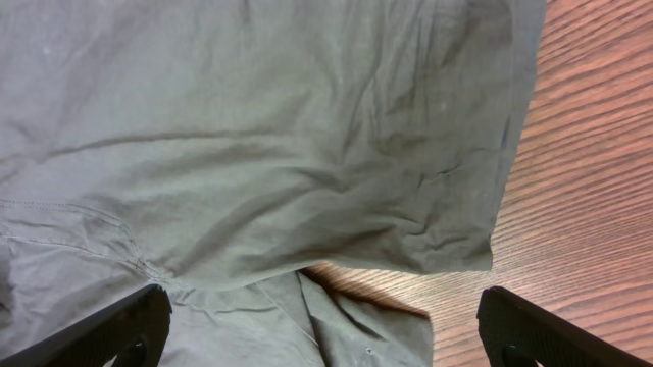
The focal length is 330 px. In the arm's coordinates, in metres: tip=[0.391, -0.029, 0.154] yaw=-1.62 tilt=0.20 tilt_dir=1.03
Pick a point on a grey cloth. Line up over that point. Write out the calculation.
Grey cloth: at (248, 139)
Going straight down, the gripper lands at: (362, 160)
Offset right in the image ~ -0.087 m
Offset up in the image ~ 0.012 m
Image right, in the arm's axes = (cos(yaw), sin(yaw)) = (cos(-1.62), sin(-1.62)) = (-0.049, -0.999)
Image up, in the arm's axes = (-sin(yaw), cos(yaw)) = (0.999, -0.049)
Move = offset right * image right + offset up * image up = -0.087 * (-0.049, -0.999) + 0.012 * (0.999, -0.049) = (0.016, 0.086) m
Goal = tip + move = (0.391, -0.029) + (0.016, 0.086) = (0.407, 0.057) m
Distance to move = sqrt(0.016**2 + 0.086**2) = 0.087 m
Lined up before moving (within 0.02 m)? 0.087 >= 0.02, so no
